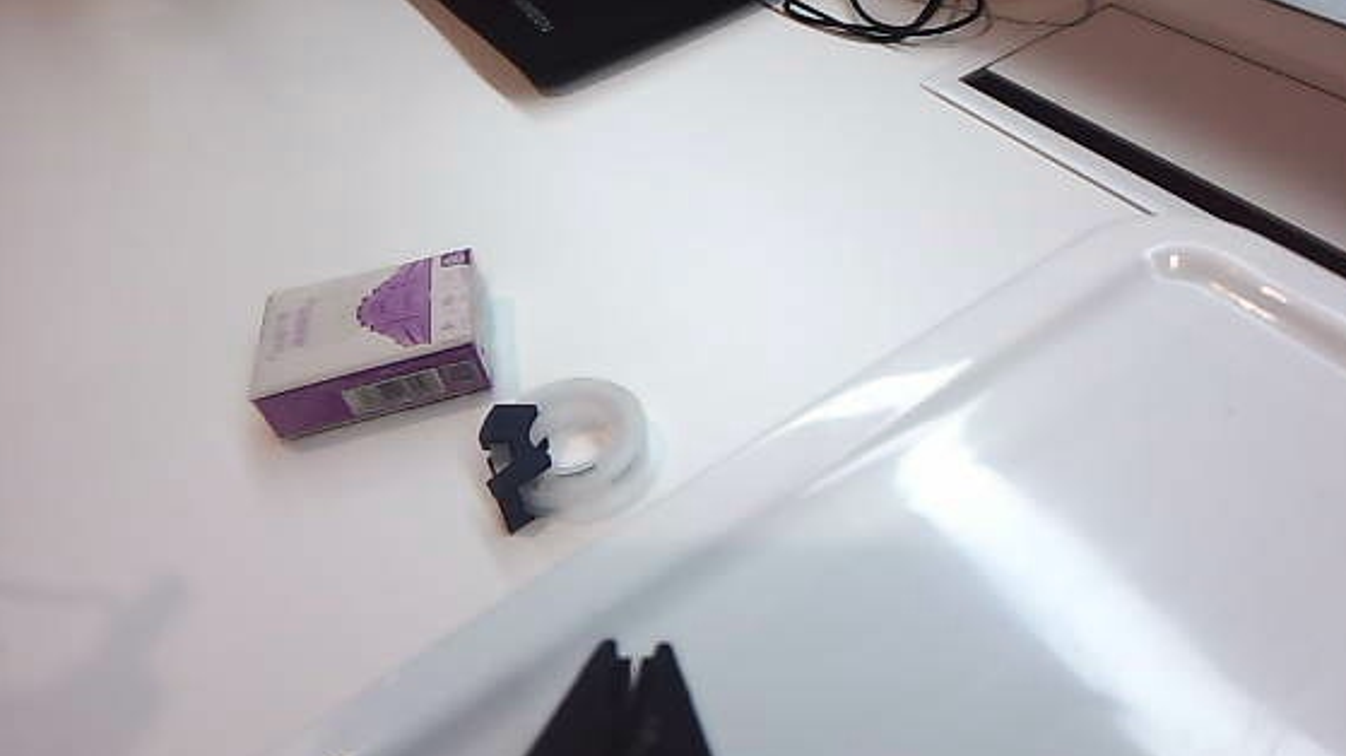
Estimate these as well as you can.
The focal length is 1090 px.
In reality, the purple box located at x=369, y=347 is 0.05 meters wide.
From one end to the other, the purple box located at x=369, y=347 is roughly 0.08 meters.
